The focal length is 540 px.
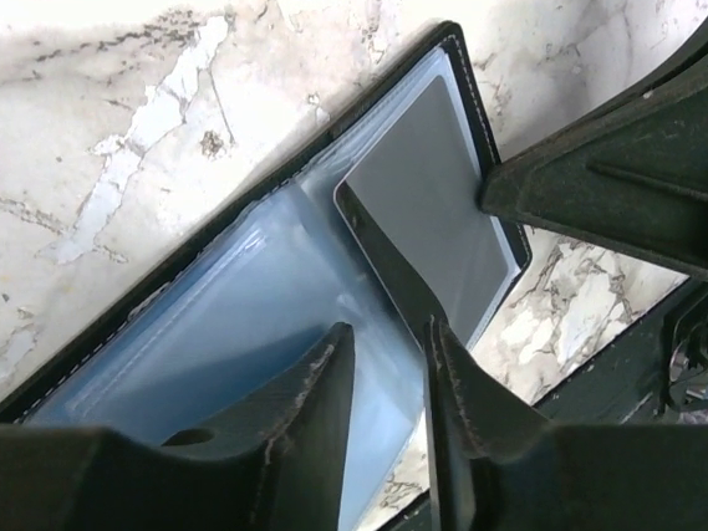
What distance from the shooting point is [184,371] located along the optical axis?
13.2 centimetres

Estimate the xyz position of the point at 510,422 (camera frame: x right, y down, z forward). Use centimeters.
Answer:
(2.3, 2.3, 7.7)

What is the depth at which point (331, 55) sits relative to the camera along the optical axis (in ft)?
0.457

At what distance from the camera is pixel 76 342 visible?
4.65 inches

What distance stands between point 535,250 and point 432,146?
84mm

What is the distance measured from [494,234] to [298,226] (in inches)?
3.28

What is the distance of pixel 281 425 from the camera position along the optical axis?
0.079 m

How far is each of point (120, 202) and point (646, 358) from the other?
1.088 ft

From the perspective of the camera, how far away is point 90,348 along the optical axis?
0.120 meters

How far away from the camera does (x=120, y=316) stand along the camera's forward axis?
0.400 feet

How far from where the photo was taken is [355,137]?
147mm

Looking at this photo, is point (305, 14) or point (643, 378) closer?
point (305, 14)

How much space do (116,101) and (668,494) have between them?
0.377 ft

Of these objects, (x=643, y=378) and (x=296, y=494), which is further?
(x=643, y=378)

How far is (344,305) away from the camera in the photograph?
0.517 feet

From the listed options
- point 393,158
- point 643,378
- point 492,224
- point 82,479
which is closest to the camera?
point 82,479

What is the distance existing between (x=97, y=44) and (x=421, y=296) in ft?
0.352

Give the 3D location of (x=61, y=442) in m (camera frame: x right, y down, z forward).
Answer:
(-0.018, 0.011, 0.035)

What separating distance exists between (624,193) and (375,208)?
0.260 ft

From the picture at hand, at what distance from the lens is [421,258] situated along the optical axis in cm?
17.0

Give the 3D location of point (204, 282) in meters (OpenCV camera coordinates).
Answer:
(-0.034, 0.004, 0.131)

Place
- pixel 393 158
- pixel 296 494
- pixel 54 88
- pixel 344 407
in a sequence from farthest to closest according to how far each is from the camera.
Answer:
pixel 393 158 → pixel 344 407 → pixel 54 88 → pixel 296 494

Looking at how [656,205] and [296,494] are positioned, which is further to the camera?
[656,205]
